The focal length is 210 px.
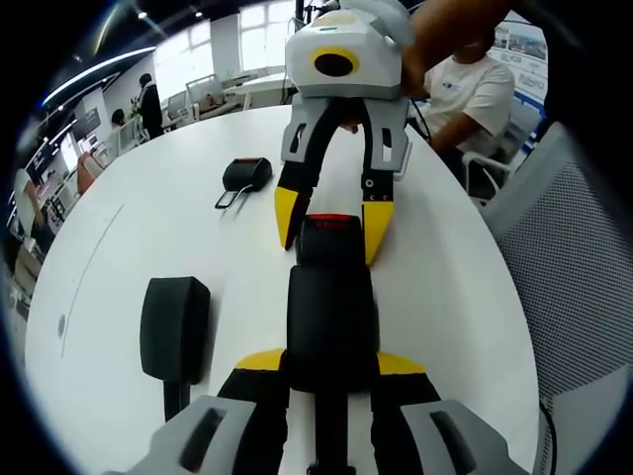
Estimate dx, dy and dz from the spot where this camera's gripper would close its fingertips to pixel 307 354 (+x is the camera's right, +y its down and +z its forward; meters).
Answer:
(-0.013, -0.010, -0.018)

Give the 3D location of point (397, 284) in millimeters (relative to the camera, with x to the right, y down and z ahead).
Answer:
(53, 21, 152)

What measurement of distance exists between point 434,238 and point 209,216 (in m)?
0.228

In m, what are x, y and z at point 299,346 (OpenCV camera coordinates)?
(-0.014, 0.046, 0.101)

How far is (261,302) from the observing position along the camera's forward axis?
141 mm

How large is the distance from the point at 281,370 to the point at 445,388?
0.106 meters

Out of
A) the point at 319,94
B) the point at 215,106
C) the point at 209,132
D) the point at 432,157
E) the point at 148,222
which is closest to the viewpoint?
the point at 319,94

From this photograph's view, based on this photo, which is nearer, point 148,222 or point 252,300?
point 252,300

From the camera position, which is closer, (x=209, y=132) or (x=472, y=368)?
(x=472, y=368)

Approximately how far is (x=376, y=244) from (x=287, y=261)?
69 millimetres

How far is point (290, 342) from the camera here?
10.2 centimetres

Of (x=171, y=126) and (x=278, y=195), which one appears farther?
(x=171, y=126)

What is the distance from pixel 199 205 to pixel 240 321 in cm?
15.5

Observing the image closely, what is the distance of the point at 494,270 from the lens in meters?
0.160

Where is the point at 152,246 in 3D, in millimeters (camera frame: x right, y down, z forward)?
(-186, -11, 169)

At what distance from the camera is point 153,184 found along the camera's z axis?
0.250m

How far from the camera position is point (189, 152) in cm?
31.2

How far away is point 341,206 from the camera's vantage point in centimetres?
20.3

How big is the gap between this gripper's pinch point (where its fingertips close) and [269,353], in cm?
3.8

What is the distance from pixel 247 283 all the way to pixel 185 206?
149 millimetres

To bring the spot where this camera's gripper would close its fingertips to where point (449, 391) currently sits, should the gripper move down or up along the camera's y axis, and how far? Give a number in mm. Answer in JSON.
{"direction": "down", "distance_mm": 31}

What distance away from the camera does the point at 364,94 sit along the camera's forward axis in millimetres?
122

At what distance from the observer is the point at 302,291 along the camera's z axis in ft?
0.399

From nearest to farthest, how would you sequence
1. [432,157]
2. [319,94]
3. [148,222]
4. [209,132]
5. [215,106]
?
[319,94]
[148,222]
[432,157]
[209,132]
[215,106]

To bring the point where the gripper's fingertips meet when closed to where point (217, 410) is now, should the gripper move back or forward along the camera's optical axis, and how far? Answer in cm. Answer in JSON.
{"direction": "back", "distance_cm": 6.3}

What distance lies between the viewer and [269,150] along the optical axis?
284 mm

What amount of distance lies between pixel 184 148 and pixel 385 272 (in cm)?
45.9
